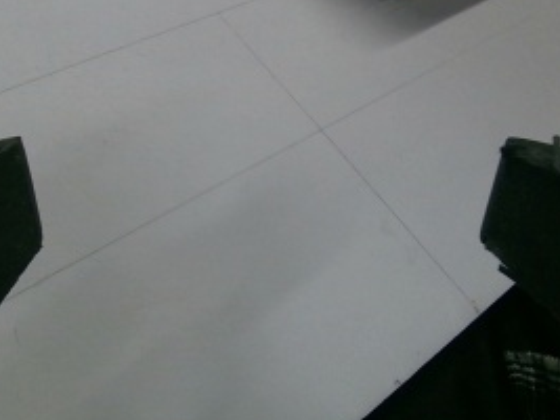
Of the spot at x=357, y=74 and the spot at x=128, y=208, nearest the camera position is the spot at x=128, y=208.
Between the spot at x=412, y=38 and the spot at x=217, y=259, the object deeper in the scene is the spot at x=412, y=38.
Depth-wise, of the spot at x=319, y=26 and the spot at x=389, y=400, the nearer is the spot at x=389, y=400.
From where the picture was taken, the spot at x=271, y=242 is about 196 mm away.
